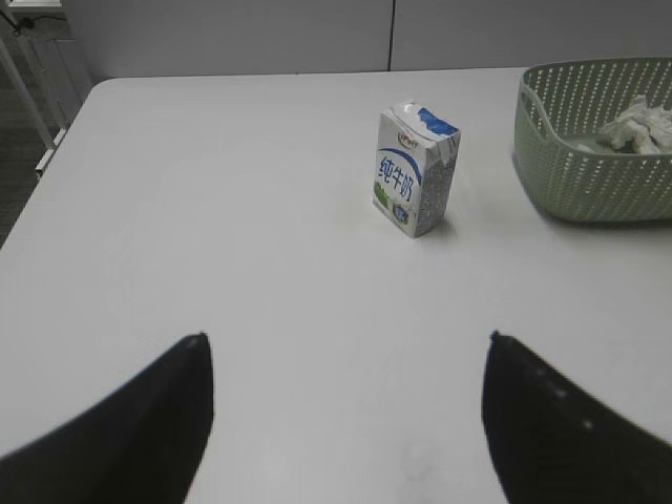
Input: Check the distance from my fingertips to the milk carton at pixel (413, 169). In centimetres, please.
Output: around 34.3 cm
